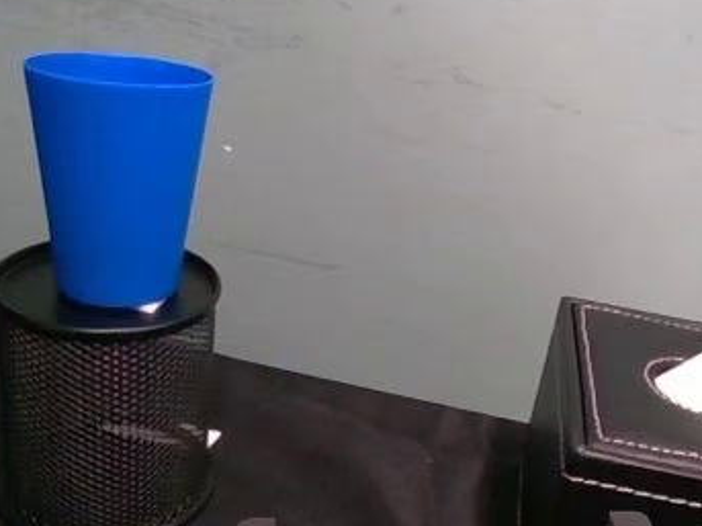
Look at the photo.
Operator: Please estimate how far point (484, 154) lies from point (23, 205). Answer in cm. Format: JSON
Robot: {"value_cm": 44.2}
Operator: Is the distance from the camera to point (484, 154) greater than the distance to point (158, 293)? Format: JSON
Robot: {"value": true}
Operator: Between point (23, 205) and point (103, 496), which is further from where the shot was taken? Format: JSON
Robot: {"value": "point (23, 205)"}
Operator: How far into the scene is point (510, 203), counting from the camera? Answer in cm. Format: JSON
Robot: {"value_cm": 66.4}
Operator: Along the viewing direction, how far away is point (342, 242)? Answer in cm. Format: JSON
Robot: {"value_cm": 71.4}
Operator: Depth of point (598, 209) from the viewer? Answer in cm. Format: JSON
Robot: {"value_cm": 64.8}
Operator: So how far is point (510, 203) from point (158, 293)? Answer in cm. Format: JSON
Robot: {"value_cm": 42.3}
